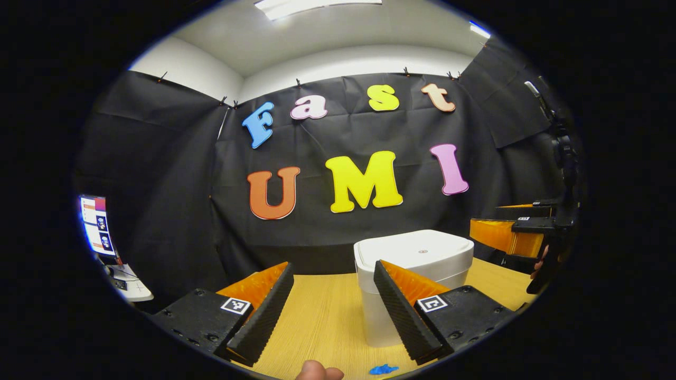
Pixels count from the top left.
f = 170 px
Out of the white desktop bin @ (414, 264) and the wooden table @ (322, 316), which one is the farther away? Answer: wooden table
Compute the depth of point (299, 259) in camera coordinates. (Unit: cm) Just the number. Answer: 71.6
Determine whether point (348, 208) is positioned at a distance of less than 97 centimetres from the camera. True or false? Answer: True.
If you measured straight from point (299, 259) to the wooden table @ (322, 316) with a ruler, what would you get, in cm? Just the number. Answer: 38.4
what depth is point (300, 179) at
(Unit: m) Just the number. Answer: 0.786
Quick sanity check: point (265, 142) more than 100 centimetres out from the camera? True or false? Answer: False.
